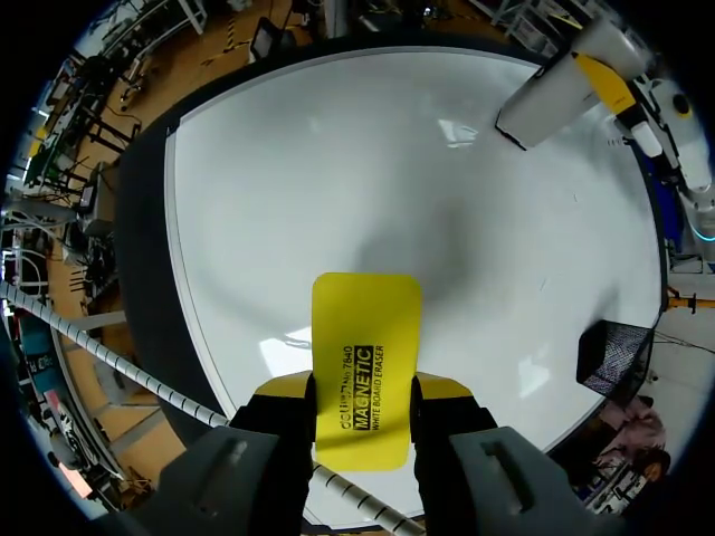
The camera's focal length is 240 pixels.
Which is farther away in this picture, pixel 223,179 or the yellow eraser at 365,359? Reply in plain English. Pixel 223,179, by depth.
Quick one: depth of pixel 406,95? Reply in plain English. 7.2 inches.
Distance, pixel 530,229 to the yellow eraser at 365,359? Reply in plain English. Best guess: 8.0 inches.
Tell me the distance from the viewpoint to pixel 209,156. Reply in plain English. The camera is 7.0 inches from pixel 209,156.
